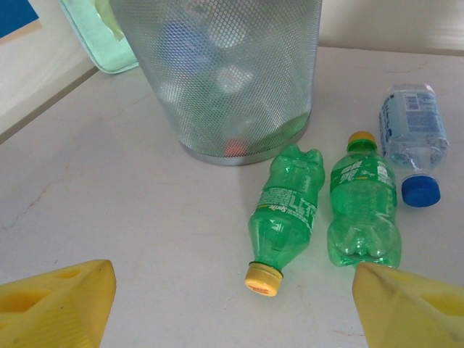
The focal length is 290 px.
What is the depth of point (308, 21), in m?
0.265
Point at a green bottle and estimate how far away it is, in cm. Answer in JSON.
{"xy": [280, 222], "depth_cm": 25.6}
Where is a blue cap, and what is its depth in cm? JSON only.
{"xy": [419, 188], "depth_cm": 27.7}
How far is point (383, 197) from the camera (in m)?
0.256
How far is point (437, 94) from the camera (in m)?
0.413
